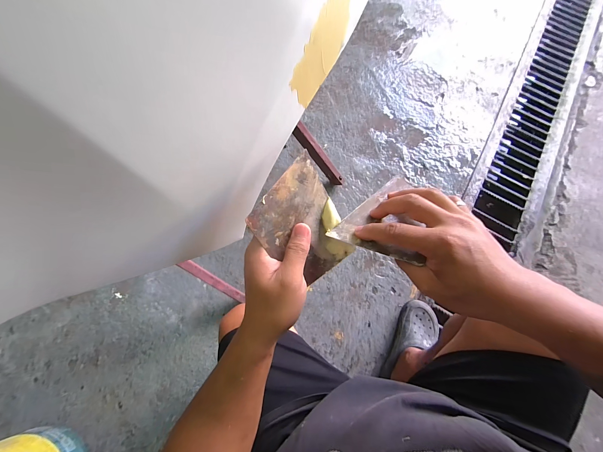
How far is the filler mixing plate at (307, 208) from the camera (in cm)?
28.6
